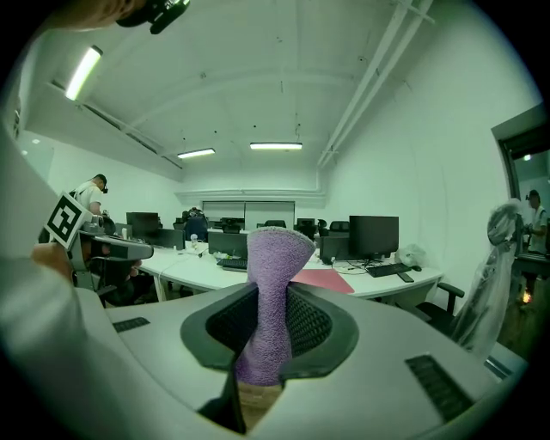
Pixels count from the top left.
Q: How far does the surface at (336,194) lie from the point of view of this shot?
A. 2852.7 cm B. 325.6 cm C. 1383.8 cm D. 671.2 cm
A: B
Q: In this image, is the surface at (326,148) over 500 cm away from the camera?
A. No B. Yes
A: A
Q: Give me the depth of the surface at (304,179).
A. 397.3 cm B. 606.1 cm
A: A
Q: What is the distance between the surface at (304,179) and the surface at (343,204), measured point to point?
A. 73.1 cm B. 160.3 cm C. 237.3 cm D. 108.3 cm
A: B
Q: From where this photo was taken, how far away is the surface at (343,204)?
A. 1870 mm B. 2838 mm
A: B
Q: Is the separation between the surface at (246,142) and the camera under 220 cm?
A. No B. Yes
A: A
